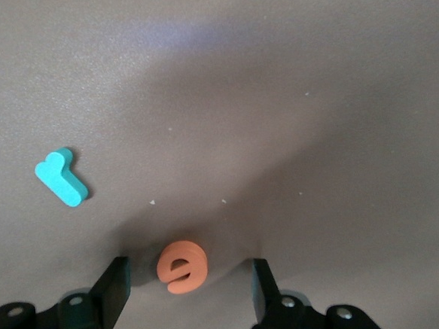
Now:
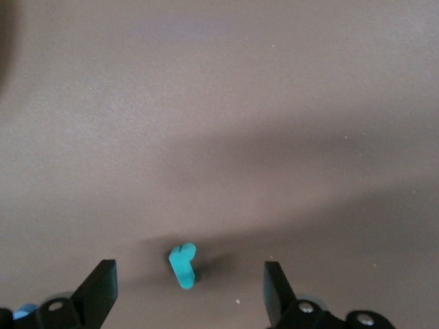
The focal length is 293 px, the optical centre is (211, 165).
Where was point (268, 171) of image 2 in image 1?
[116, 9]
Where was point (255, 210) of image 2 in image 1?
[123, 72]
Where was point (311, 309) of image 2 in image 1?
on the gripper
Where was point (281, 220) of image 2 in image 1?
[163, 74]
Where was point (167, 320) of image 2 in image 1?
[79, 256]
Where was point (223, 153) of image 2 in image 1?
[46, 6]
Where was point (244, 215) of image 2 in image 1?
[112, 85]
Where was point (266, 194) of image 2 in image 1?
[128, 44]
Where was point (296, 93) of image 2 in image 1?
out of view
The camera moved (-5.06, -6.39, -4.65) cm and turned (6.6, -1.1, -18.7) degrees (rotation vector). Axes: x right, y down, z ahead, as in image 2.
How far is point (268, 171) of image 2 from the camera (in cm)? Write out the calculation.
Same point in image 1: (116, 9)
Lens distortion: small
Corrected for the turn = (116, 9) rotated by (-6.6, 1.1, 18.7) degrees = (174, 31)
Parallax in y = 31 − 171 = -140 px
Pixels from centre = 31 − 165 = -134 px
Depth = (focal length × move down − pixels from centre × move ahead) / parallax = (293 × (-6.39) − (-134) × (-4.65)) / (-140) = (-1872.27 − 623.1) / (-140) = -2495.37 / (-140) = 17.8 cm
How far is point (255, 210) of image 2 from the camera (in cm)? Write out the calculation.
Same point in image 1: (123, 72)
Lens distortion: small
Corrected for the turn = (123, 72) rotated by (-6.6, 1.1, 18.7) degrees = (160, 87)
Parallax in y = 87 − 210 = -123 px
Pixels from centre = 87 − 165 = -78 px
Depth = (focal length × move down − pixels from centre × move ahead) / parallax = (293 × (-6.39) − (-78) × (-4.65)) / (-123) = (-1872.27 − 362.7) / (-123) = -2234.97 / (-123) = 18.2 cm
